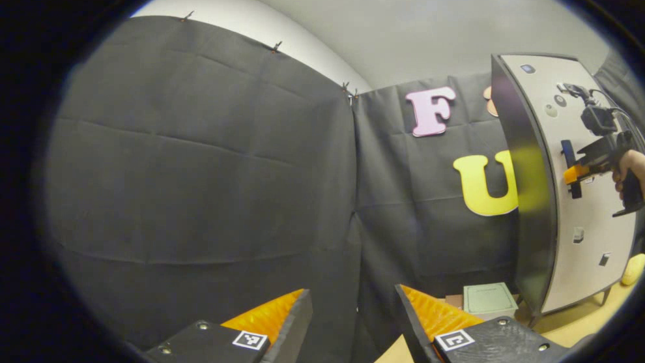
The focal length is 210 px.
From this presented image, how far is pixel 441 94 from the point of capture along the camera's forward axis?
0.947m

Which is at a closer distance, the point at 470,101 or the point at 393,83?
the point at 470,101

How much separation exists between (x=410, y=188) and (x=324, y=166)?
1.446 ft

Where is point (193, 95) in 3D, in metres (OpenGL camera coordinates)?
(-0.444, 0.320, -0.541)

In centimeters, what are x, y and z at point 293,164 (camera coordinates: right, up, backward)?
(-11.8, 7.7, -83.0)

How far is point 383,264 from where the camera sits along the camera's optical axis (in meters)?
0.945

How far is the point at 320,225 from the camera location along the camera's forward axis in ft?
2.816

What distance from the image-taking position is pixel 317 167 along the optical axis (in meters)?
0.935

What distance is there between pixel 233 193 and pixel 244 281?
0.310 metres

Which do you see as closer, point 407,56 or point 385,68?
point 407,56

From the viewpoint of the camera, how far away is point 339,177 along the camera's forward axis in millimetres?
1038

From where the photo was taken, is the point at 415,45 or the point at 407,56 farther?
the point at 407,56

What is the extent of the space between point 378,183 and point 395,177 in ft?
0.302

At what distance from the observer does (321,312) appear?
0.713 metres

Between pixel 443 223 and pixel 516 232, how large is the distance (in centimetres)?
36.8

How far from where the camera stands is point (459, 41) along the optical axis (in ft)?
4.591

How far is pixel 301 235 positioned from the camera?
769 mm
